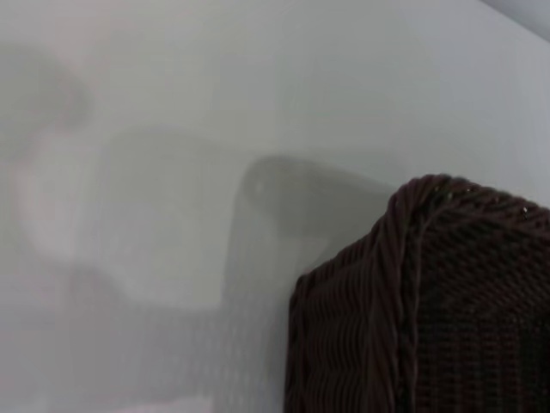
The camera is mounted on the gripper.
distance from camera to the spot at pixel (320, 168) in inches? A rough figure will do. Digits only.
13
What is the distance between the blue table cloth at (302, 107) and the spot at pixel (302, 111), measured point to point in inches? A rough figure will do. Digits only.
Not visible
